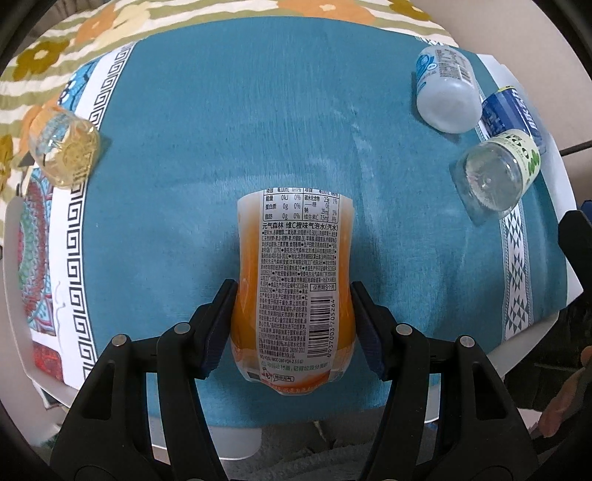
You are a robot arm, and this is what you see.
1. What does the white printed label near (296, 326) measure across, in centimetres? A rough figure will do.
3 cm.
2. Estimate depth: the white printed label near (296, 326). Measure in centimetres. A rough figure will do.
8 cm.
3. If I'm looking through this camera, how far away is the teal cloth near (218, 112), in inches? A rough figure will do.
6 in.
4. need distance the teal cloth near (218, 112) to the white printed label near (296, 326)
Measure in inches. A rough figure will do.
6 in.
